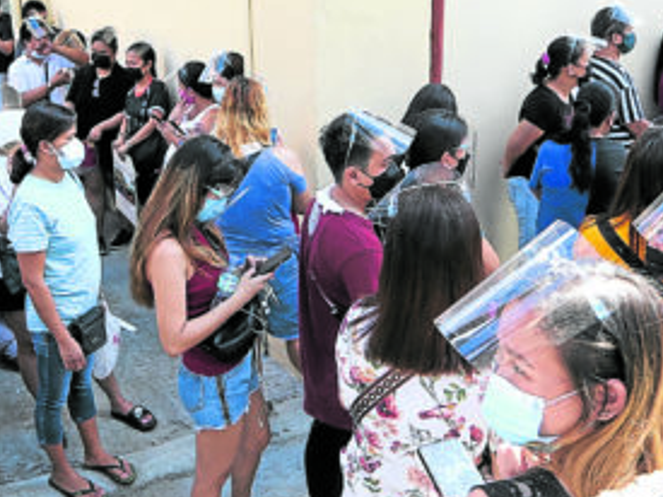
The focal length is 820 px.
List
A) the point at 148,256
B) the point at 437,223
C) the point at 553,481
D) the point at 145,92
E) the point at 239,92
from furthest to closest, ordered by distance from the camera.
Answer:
the point at 145,92
the point at 239,92
the point at 148,256
the point at 437,223
the point at 553,481

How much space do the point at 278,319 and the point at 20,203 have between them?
4.99ft

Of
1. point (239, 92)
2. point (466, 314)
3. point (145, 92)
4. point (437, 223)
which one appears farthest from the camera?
point (145, 92)

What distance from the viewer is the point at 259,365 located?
3.40 meters

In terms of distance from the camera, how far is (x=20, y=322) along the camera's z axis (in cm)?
406

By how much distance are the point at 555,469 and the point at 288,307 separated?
2.63m

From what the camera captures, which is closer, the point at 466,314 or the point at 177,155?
the point at 466,314

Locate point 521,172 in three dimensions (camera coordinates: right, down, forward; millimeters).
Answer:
(1167, -474, 5496)

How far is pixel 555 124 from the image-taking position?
17.0ft

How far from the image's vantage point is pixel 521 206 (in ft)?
18.0

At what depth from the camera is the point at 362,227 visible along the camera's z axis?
3014 millimetres

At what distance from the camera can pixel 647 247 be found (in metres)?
2.91

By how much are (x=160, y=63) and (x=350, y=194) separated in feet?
14.9

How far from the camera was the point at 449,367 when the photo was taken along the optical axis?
2.34 meters

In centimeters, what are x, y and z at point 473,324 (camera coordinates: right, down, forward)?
(32, 18, 200)

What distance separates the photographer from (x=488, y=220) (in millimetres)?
6131

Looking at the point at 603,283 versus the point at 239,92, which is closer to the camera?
the point at 603,283

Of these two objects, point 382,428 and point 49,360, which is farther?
point 49,360

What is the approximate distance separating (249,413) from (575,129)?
2.80 m

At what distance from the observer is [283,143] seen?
5083mm

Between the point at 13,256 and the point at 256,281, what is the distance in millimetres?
1554

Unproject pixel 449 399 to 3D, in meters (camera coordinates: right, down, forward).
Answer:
(0.32, 0.42, 2.37)

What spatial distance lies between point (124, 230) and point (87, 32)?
301cm
